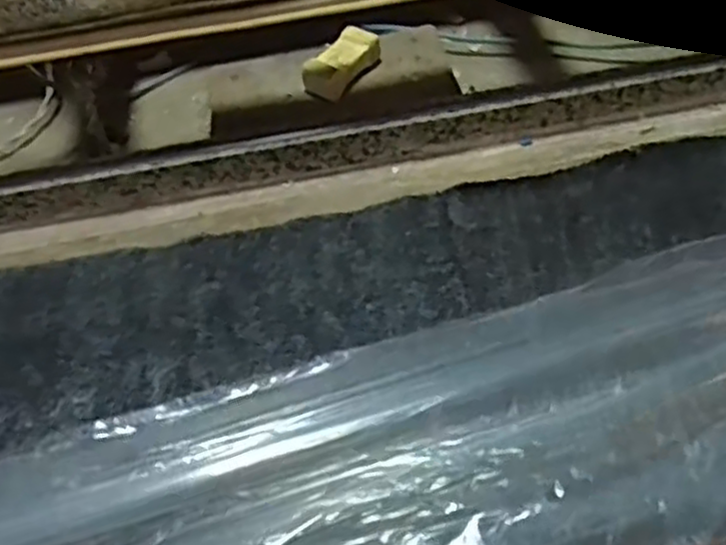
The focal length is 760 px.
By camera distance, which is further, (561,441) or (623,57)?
(623,57)

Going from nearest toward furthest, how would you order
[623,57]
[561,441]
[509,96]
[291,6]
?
[561,441]
[291,6]
[509,96]
[623,57]

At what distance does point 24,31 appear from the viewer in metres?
0.359

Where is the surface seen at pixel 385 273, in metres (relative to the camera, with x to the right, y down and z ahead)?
(0.011, 0.000, 0.385)

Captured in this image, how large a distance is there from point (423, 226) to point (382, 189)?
0.044 m

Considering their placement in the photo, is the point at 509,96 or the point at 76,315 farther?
the point at 509,96

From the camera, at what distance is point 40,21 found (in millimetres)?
357

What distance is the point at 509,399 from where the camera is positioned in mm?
329

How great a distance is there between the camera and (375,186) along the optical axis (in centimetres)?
42.9

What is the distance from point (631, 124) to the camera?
43.5cm

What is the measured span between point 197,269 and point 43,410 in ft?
0.324

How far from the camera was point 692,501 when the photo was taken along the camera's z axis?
296 millimetres

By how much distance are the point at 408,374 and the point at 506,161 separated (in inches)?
6.04

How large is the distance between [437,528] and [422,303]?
0.113 meters

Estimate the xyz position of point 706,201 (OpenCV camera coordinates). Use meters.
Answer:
(0.175, -0.036, 0.389)

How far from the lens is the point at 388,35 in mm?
476

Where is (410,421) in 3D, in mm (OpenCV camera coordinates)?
(20, 63, 324)

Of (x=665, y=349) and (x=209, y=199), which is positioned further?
(x=209, y=199)

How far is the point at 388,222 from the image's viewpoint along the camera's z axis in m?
0.402

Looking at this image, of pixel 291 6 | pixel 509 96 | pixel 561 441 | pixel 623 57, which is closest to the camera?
pixel 561 441

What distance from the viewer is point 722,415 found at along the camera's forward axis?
0.319m

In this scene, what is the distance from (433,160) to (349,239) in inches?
2.99

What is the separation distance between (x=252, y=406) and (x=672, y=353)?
0.185 meters
